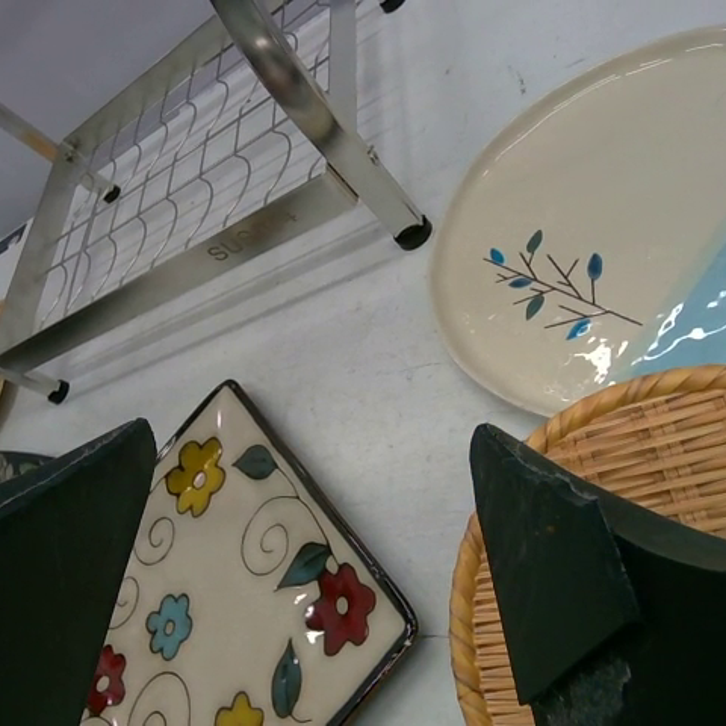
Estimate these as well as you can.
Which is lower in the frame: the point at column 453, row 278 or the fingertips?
the fingertips
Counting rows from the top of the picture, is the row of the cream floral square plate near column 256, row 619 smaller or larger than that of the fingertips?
larger
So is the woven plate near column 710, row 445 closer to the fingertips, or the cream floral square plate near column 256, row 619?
the woven plate
